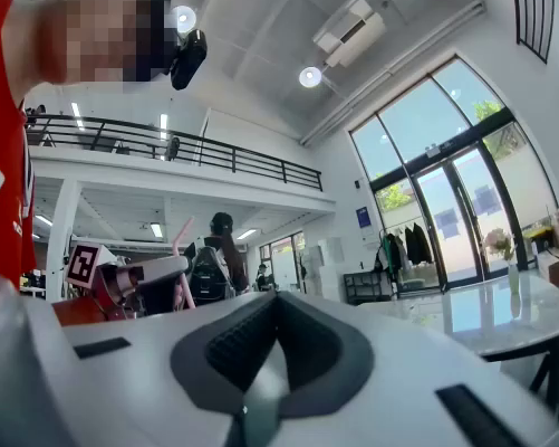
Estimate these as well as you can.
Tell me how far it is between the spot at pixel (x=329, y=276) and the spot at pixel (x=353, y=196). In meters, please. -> Roughly 2.006 m in a straight line.
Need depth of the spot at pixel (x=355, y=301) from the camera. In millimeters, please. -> Maybe 3549 mm.
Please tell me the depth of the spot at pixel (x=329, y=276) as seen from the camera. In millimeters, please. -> It's about 3839 mm away.
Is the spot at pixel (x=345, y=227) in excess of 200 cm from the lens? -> yes
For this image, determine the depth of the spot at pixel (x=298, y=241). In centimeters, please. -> Somewhere near 535.5 cm.
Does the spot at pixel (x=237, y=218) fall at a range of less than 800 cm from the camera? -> yes
